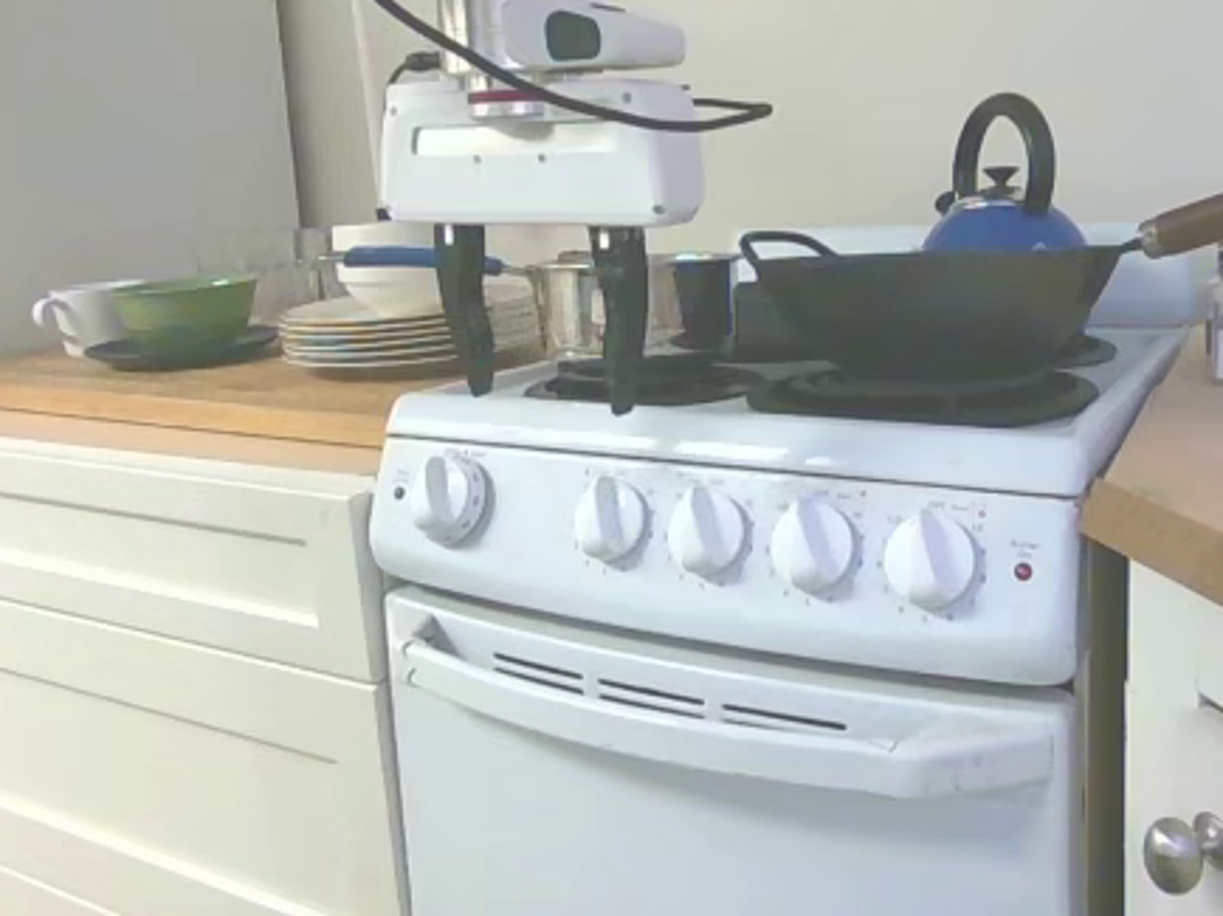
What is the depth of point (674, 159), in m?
0.547
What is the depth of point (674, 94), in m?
0.556
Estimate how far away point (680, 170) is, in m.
0.551
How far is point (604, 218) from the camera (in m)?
0.566
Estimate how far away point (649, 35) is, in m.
0.547
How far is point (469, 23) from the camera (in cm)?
55.6
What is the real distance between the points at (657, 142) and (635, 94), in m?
0.025
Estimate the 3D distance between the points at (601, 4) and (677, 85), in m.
0.065
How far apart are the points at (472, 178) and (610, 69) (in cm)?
11.7
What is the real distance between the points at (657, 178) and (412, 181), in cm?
16.8
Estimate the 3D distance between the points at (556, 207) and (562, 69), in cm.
7.3
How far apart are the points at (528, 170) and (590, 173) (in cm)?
4.1
